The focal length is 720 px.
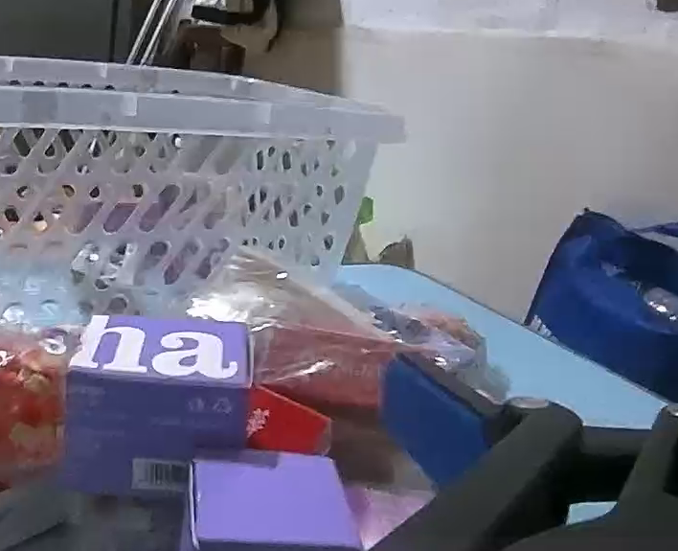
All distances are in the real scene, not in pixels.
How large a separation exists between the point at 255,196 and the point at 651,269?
0.614m

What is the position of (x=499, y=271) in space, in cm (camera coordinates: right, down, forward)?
(23.7, -0.2, 103.3)

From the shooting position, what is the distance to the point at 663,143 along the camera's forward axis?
0.788 m

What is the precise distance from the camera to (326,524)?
0.151 metres

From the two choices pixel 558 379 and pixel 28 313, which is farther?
pixel 558 379

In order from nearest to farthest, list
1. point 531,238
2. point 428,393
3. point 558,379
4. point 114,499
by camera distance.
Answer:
point 428,393 → point 114,499 → point 558,379 → point 531,238

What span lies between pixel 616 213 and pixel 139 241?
27.95 inches

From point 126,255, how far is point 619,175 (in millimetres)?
714

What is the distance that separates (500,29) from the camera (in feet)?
3.255

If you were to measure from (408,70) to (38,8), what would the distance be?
1808mm

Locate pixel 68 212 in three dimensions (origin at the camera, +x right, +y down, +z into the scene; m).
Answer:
(-0.109, -0.025, 0.274)

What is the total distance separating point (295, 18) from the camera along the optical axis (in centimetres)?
144.5

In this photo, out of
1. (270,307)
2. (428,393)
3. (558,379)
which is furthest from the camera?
(558,379)

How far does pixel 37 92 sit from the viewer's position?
0.238 meters

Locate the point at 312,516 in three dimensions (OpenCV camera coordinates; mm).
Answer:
(-4, 54, 153)

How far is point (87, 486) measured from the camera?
0.174 meters

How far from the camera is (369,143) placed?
36.3 cm

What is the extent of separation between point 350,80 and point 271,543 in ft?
4.061

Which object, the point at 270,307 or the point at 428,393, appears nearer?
the point at 428,393

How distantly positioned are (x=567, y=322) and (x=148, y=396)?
2.184ft

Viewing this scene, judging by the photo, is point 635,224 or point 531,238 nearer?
point 635,224

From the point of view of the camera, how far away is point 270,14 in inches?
55.75

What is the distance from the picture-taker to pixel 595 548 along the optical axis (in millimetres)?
69
